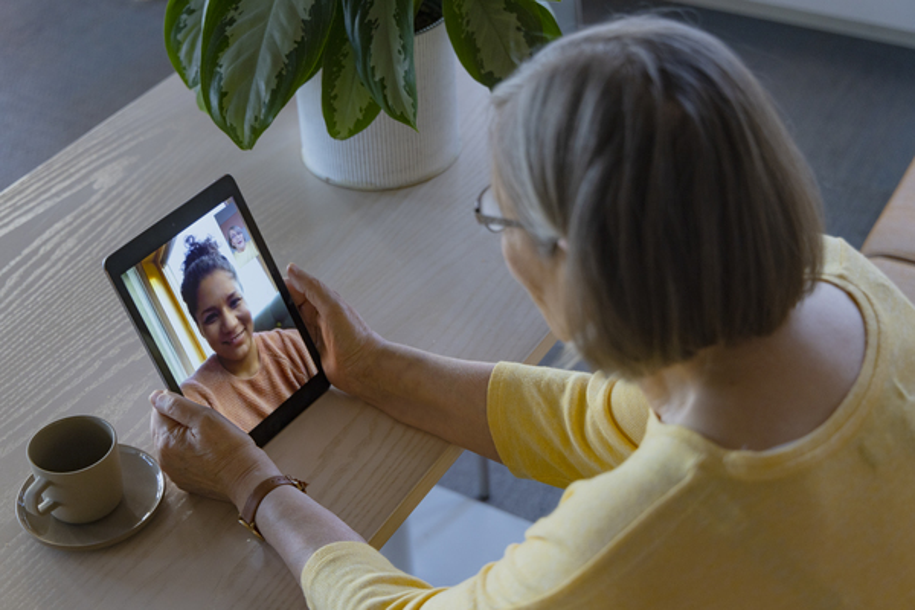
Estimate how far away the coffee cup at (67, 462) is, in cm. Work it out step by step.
Edge pixels: (73, 416), (73, 524)
True size ≈ 10.1 cm
Size in pixels = 524 − 416 = 108 px
Focal length ≈ 890 px
Distance = focal length × true size ÷ size in pixels = 890 × 10.1 ÷ 108 = 83.2 cm
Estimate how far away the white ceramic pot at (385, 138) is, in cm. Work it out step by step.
Edge pixels: (417, 33), (417, 183)
True size ≈ 20.9 cm
Size in pixels = 183 − 33 = 150 px
Distance = focal length × true size ÷ size in pixels = 890 × 20.9 ÷ 150 = 124.0 cm
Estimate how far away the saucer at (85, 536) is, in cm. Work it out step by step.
Edge pixels: (20, 524), (164, 477)
True size ≈ 14.3 cm
Size in pixels = √((164 − 20)² + (524 − 477)²) = 151 px
Distance = focal length × true size ÷ size in pixels = 890 × 14.3 ÷ 151 = 84.3 cm
